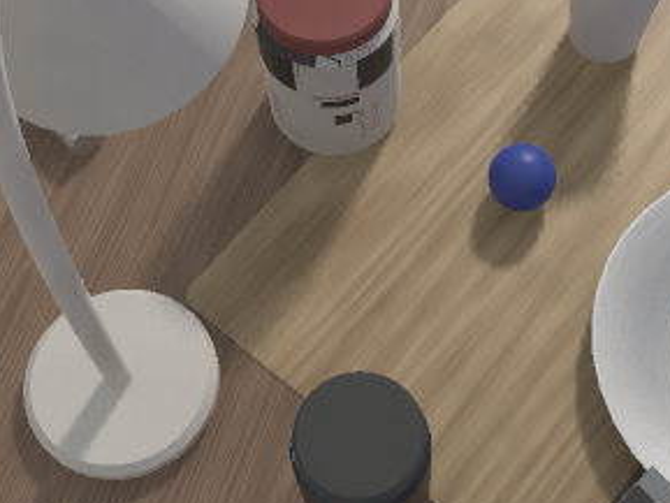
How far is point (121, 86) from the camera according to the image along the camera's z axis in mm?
573

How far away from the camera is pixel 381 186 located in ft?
2.736

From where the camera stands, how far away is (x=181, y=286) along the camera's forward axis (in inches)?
32.12

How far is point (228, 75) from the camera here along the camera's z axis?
34.44 inches

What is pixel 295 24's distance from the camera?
0.729 m

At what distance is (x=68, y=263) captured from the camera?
24.73 inches

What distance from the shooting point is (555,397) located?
772 mm

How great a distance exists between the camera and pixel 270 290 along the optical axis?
81.0 cm
